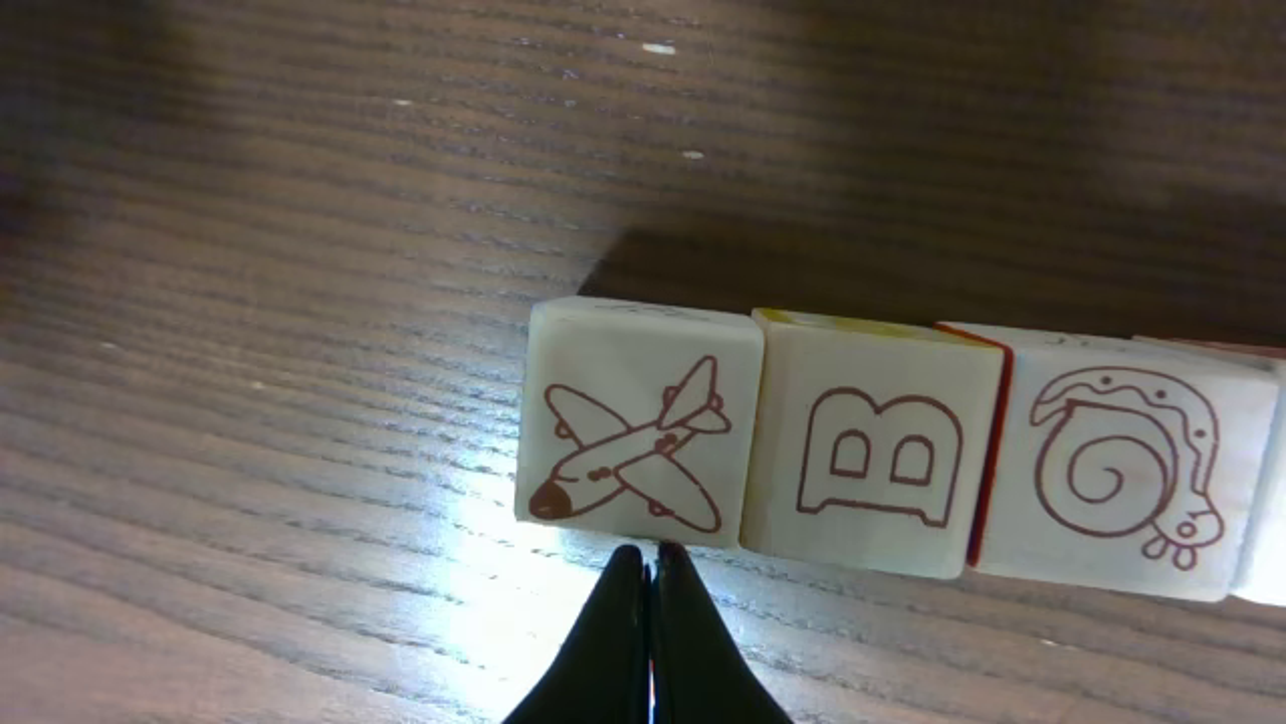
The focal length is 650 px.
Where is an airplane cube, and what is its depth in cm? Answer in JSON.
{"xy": [641, 447], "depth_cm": 8.3}
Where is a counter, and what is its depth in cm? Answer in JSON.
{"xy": [264, 302], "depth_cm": 11.8}
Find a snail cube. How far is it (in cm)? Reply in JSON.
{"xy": [1126, 479], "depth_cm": 7.8}
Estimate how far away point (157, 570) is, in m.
0.127
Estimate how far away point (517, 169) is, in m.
0.110
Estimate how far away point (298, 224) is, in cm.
11.5
